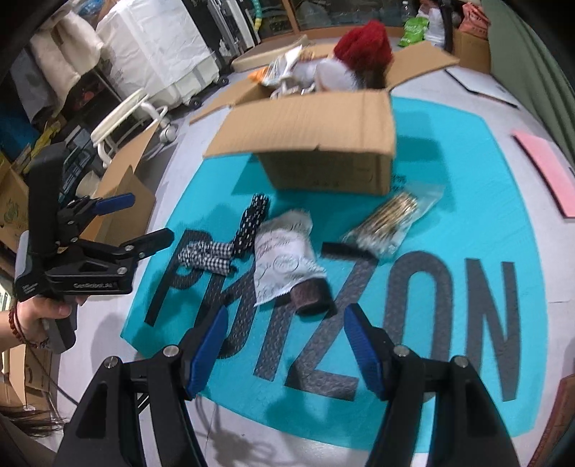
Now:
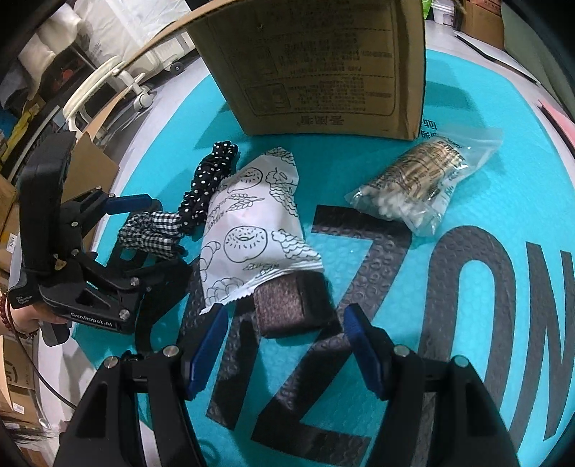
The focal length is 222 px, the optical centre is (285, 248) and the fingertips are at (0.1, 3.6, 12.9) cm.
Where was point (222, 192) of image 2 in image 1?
[266, 233]
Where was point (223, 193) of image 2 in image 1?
[268, 234]
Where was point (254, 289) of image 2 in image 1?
[290, 289]
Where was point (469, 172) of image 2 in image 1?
[419, 216]
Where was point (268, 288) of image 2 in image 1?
[298, 288]
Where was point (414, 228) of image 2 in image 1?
[378, 255]
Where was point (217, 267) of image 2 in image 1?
[268, 278]
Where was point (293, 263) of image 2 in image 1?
[311, 274]
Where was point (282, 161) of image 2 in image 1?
[303, 216]
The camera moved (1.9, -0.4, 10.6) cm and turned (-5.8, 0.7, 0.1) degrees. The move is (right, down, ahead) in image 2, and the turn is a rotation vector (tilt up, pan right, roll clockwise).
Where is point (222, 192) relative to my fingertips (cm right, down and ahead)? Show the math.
Match in image 1: (266, 233)
Lens distortion: too large to triangulate
Estimated depth ≈ 14.7 cm
Right of the camera ≈ -4.4 cm
Down from the camera ≈ -3.9 cm
Offset = (right, down, depth) - fingertips = (-4.4, -3.9, 14.7) - (0.1, 3.6, 12.9) = (-4.5, -7.5, 1.8) cm
If I closed now, would that point be between the fingertips? no
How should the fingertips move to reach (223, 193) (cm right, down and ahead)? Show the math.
Match in image 1: (268, 234)
Lens distortion: small
With the camera's turn undone = (268, 234) rotated by (5.8, -0.7, -0.1) degrees = (265, 211)
Parallax in x = 265 - 223 = 42 px
Pixels from centre = 265 - 285 = -20 px
Depth = (focal length * move right - pixels from centre * move ahead) / parallax = (222 * 1.9 - (-20) * 10.6) / 42 = (421.8 - (-212)) / 42 = 633.8 / 42 = 15.1 cm
Right of the camera ≈ -4.4 cm
Down from the camera ≈ -3.9 cm
Offset = (right, down, depth) - fingertips = (-4.4, -3.9, 15.1) - (0.1, 3.6, 12.9) = (-4.5, -7.5, 2.2) cm
If I closed now, would that point be between the fingertips? no
